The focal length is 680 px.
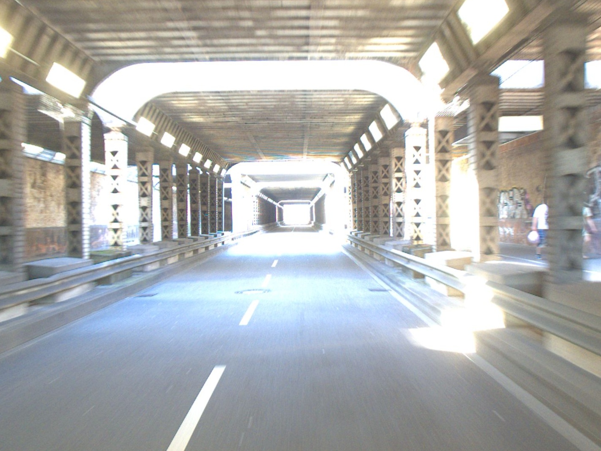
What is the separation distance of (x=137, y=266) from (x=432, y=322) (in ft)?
30.4

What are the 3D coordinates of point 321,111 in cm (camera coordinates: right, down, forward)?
(68, -352, 2212)

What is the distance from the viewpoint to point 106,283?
15310mm

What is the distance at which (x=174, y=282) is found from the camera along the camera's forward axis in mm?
17987

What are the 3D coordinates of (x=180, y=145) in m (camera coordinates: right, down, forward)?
(-4.40, -2.81, 25.26)

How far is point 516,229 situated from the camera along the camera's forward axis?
28.3m

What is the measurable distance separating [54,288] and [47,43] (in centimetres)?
404

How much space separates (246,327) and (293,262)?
1383 cm

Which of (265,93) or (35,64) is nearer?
(35,64)

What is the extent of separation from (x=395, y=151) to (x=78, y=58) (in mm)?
10450

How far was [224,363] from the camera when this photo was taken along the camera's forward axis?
24.6 ft

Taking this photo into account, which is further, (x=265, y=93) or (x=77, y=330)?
(x=265, y=93)

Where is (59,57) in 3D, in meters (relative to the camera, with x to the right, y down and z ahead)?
(-4.49, -2.99, 12.81)

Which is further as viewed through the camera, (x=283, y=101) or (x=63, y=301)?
(x=283, y=101)

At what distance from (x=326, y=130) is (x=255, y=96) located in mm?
8483

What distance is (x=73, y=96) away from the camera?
13374mm

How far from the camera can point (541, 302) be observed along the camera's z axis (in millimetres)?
7089

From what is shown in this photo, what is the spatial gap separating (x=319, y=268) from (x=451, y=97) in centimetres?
748

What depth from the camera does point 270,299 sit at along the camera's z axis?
44.2 ft

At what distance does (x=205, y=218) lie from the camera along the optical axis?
112 ft

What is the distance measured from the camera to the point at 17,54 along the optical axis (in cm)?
1109

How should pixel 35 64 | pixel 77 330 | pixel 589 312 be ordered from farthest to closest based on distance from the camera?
pixel 35 64, pixel 77 330, pixel 589 312

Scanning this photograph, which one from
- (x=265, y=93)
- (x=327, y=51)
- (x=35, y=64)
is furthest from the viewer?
(x=265, y=93)
